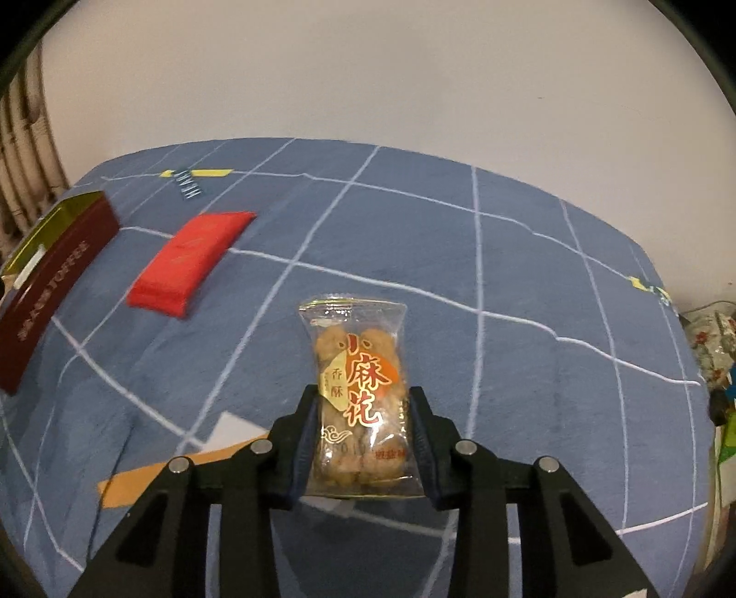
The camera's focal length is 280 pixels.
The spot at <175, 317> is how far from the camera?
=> 0.151 m
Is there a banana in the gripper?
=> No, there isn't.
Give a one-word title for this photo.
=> Snacks
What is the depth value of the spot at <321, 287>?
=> 0.171 m
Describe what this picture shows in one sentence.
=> A black two-fingered gripper is around a clear packet of brown snacks over a blue cloth with white grid lines, with a red packet and a dark red box off to the left.
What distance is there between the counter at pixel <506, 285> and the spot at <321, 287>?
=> 0.128 m
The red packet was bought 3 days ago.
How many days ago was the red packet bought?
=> 3 days ago
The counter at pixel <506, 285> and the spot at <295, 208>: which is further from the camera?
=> The spot at <295, 208>
